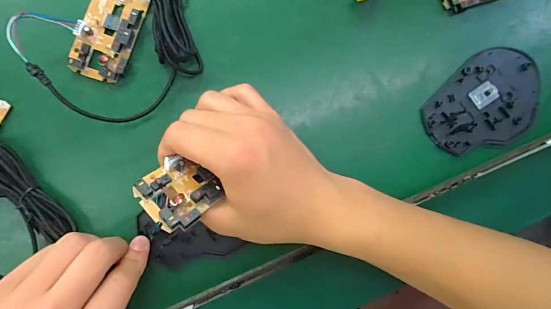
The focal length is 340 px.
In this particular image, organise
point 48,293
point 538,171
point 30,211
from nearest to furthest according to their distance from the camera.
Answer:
point 48,293 < point 30,211 < point 538,171

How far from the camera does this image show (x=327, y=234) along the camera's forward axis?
0.224 m

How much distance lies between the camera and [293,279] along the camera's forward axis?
27.5cm

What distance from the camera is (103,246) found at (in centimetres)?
21.3

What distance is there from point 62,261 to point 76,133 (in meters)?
0.107

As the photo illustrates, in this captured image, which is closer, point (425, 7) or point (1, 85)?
point (1, 85)

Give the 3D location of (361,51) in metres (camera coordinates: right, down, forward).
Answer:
(0.075, -0.092, 0.295)

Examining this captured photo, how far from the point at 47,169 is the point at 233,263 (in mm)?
165

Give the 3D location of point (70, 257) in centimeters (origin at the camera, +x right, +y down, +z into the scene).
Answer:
(-12.4, 6.2, 20.3)

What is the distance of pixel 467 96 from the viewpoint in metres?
0.290

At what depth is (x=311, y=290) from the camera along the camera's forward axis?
0.891 ft

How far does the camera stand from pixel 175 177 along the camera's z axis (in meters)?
0.227

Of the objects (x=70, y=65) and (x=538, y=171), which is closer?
(x=70, y=65)

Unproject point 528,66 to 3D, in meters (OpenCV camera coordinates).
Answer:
(0.219, -0.078, 0.298)

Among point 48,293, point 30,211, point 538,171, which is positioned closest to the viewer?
point 48,293

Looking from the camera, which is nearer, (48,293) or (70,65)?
(48,293)

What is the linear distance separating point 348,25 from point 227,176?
0.594ft

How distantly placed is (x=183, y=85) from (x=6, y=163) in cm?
13.9

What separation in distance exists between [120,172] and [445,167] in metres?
0.263

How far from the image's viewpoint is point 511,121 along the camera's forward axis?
0.291 meters

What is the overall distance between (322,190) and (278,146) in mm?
43

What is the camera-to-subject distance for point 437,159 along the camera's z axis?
28.4cm

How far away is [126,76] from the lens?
0.267m
